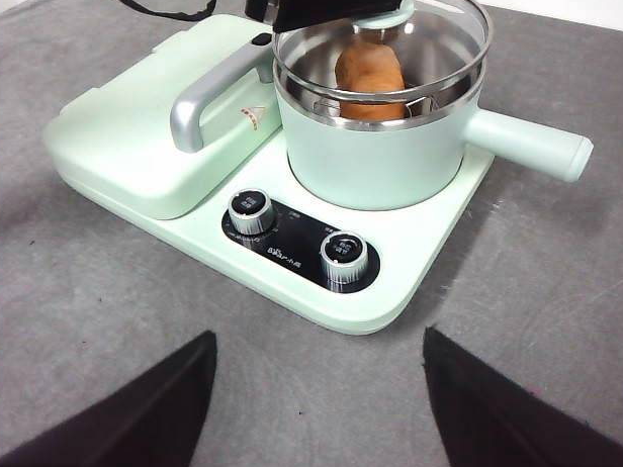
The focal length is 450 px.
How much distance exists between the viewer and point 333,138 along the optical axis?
0.314 metres

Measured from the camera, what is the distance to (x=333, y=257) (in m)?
0.313

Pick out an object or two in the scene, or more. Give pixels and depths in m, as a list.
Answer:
- orange-brown oval potato (370, 79): 0.334 m

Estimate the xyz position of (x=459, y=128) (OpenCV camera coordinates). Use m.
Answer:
(0.105, -0.074, 0.323)

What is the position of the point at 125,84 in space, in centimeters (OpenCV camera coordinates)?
(-17.9, -14.4, 44.6)

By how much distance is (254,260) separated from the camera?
339 millimetres

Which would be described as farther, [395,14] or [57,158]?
[57,158]

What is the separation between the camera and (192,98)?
35.6 centimetres

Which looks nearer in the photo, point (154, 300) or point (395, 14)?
point (395, 14)

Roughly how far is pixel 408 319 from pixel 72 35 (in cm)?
66.5

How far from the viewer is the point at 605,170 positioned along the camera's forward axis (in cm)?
44.4

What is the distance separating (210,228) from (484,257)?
232 millimetres

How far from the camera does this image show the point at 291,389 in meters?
0.331

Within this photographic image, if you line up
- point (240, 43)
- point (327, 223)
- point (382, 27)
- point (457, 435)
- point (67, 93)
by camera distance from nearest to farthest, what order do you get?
point (457, 435) < point (382, 27) < point (327, 223) < point (240, 43) < point (67, 93)

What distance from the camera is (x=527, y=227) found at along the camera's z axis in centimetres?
40.7

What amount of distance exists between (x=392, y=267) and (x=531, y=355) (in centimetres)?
12.2

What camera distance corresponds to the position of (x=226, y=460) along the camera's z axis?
0.305 meters

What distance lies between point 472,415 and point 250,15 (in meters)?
0.291
